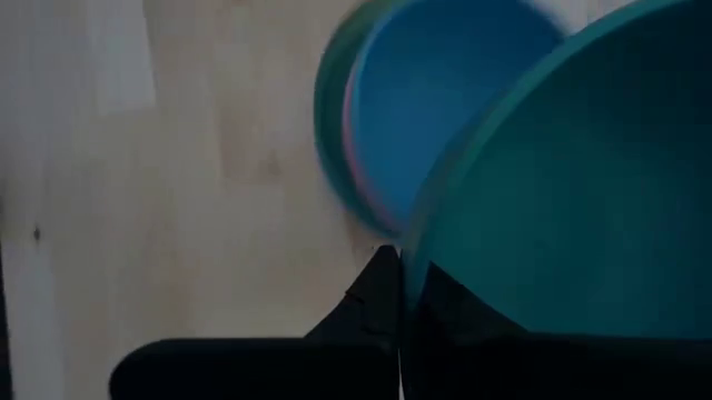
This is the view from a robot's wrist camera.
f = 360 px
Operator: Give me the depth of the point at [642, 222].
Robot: 129 mm.
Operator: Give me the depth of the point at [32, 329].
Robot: 251 mm.
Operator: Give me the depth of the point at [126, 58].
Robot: 283 mm.
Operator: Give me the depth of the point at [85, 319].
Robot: 256 mm.
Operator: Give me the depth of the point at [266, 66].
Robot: 295 mm.
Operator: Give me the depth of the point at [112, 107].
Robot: 277 mm.
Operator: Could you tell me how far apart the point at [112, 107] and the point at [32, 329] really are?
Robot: 169 mm.
